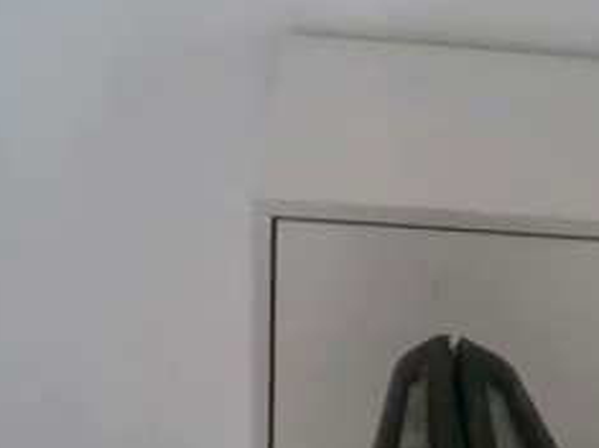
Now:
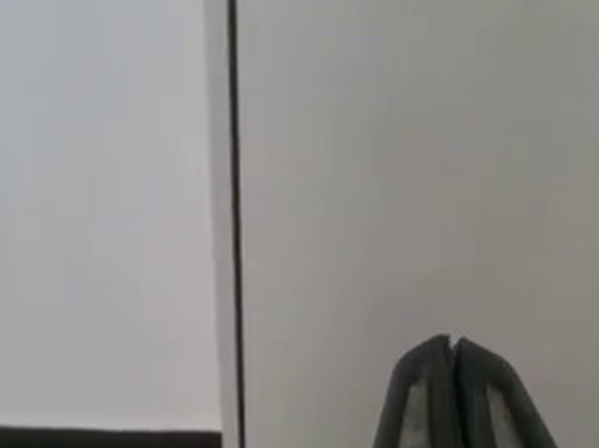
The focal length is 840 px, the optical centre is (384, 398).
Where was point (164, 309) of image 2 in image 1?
out of view
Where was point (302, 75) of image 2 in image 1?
out of view
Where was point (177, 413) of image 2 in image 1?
out of view
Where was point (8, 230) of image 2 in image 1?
out of view
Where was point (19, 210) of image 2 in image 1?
out of view
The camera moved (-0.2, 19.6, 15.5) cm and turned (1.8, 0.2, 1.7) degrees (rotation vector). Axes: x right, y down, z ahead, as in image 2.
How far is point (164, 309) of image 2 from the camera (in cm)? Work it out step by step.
Same point in image 1: out of view, so can't triangulate
Depth by eye ≈ 54.1 cm
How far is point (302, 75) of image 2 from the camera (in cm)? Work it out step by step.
Same point in image 1: out of view, so can't triangulate
Depth by eye ≈ 25.4 cm
